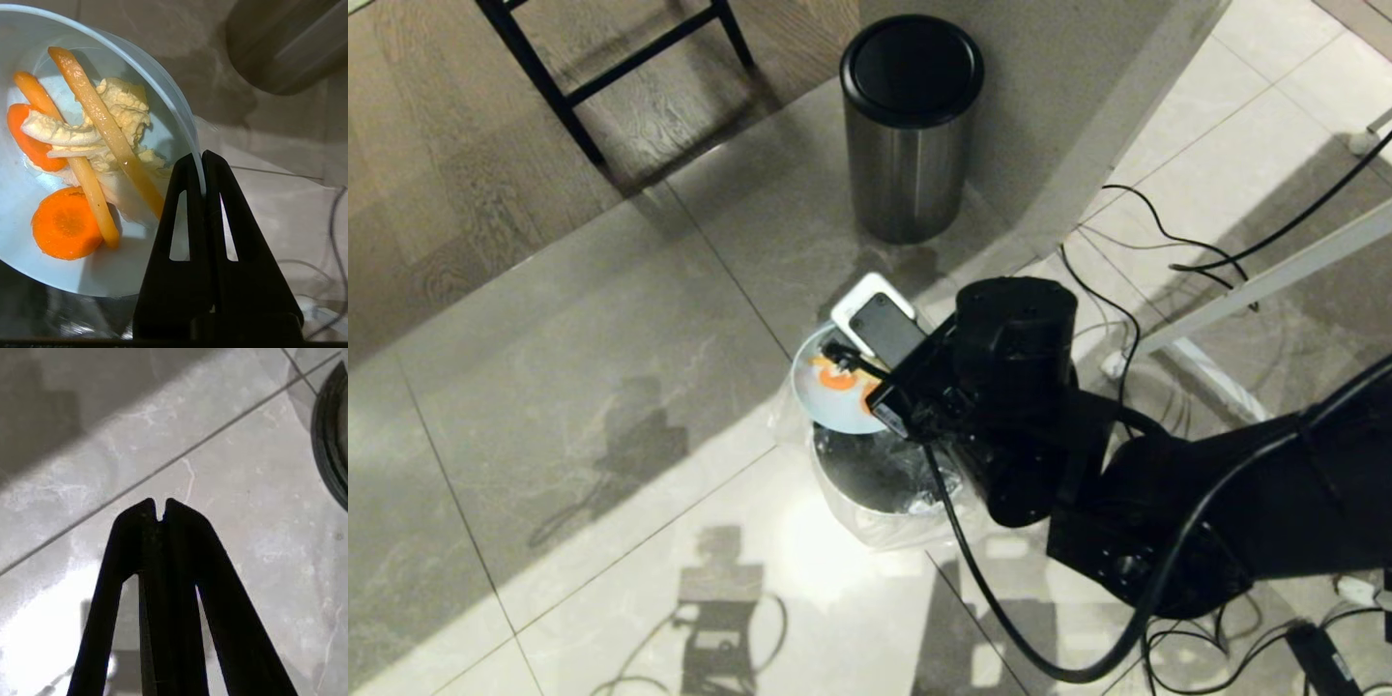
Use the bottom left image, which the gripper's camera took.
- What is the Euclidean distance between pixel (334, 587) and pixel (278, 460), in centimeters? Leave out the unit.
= 15.6
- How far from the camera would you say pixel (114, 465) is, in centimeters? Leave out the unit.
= 72.9
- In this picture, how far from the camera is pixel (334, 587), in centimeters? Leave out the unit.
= 72.7
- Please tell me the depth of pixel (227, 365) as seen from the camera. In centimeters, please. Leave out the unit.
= 76.6
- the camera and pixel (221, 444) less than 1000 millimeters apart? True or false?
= True.
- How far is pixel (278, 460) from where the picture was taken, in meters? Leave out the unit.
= 0.748
